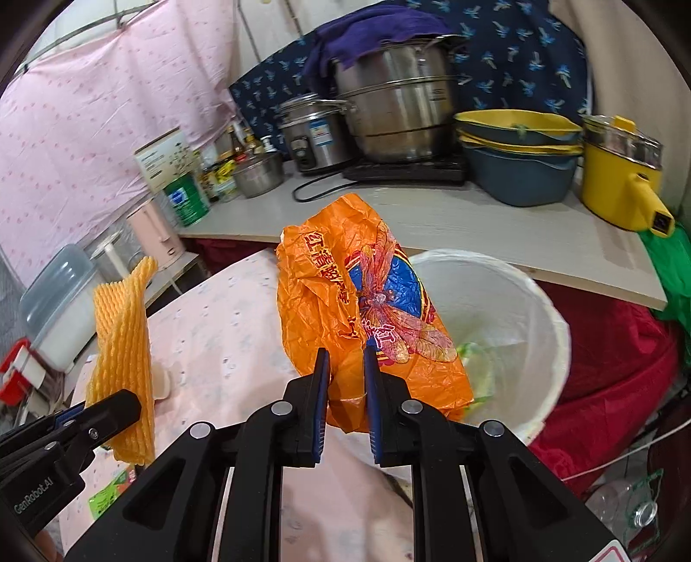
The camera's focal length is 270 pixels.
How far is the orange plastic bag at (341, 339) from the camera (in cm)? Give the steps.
Real size: about 8.1 cm
Opposite edges: (294, 365), (425, 294)
Size in pixels = sqrt((425 - 294)^2 + (365 - 294)^2) = 149 px
Depth = focal length * real size / size in pixels = 270 * 8.1 / 149 = 14.7 cm
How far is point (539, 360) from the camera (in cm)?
21.9
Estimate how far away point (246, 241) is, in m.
0.644
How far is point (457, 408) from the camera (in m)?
0.112
